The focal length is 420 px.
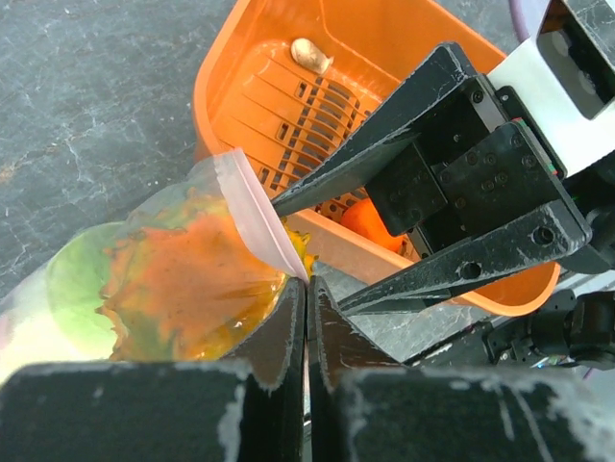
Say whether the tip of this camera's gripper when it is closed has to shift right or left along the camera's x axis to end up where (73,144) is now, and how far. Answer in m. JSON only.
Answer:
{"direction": "left", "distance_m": 0.236}

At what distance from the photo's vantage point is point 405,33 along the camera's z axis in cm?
45.9

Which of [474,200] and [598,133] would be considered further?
[474,200]

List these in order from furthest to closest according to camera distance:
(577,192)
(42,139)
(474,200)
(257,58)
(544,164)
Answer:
(257,58)
(42,139)
(577,192)
(474,200)
(544,164)

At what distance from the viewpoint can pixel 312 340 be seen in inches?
3.65

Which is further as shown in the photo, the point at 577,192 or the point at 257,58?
the point at 257,58

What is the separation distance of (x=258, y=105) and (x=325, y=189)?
0.994 ft

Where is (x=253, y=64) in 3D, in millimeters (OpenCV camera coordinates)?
(-64, -196, 488)

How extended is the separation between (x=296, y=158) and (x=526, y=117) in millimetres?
329

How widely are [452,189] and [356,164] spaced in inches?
1.93

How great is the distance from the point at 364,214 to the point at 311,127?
0.447ft

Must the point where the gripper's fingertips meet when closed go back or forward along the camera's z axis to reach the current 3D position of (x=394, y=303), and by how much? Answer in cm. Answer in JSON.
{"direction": "forward", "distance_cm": 7.2}

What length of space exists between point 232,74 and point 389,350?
14.65 inches

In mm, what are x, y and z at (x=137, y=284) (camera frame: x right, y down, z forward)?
(-62, 20, 152)

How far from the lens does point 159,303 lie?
15.1 centimetres

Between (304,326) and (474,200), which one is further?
(474,200)

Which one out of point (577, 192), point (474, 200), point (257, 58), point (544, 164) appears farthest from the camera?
point (257, 58)

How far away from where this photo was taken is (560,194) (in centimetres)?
16.7

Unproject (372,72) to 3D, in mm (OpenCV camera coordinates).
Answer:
(82, -199, 522)

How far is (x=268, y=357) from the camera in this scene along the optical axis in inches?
3.12

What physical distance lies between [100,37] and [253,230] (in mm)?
414

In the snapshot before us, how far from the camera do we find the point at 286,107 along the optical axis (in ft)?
1.636

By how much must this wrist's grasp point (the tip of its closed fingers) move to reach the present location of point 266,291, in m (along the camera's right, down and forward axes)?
(-0.015, 0.003, 0.005)

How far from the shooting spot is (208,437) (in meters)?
0.030

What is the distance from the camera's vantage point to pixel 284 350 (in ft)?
0.273

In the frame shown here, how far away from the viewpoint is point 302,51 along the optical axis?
49.6cm

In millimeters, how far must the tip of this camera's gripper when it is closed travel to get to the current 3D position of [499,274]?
87
